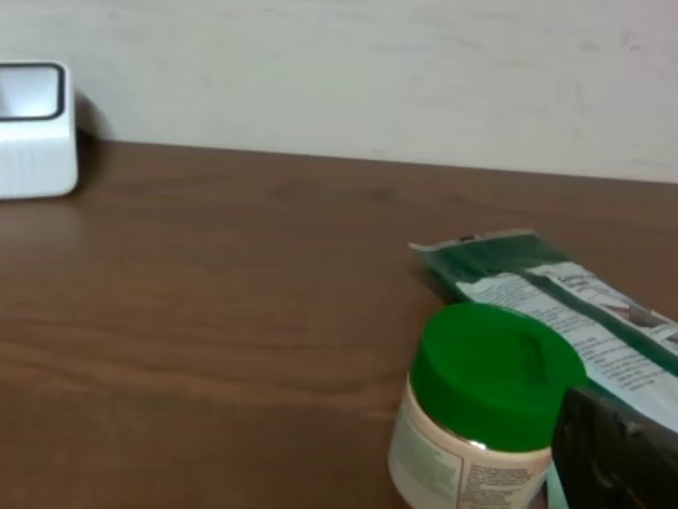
Input: Which is closest to the camera between the surface at x=555, y=251 and the surface at x=440, y=117?
A: the surface at x=555, y=251
B: the surface at x=440, y=117
Output: A
Input: How far does the camera sit from the surface at x=355, y=0?
A: 0.541 metres
B: 0.984 metres
C: 1.789 metres
Output: A
Input: Is the surface at x=331, y=269 nearer than 0.73 metres to the camera or not?
A: Yes
B: No
Output: A
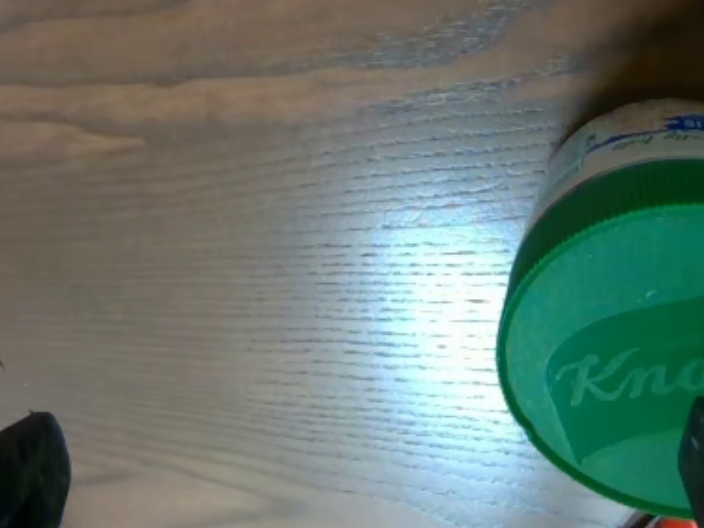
Input: Which is closest to the camera between the surface at x=626, y=27 and the surface at x=30, y=103?
A: the surface at x=626, y=27
B: the surface at x=30, y=103
Output: A
Input: How far does the camera sit from the surface at x=294, y=169?
A: 0.144 metres
B: 0.216 metres
C: 0.325 metres
D: 0.488 metres
Output: B
Input: Is the surface at x=330, y=373 nearer than 0.4 metres to the camera or not?
A: Yes
B: No
Output: A
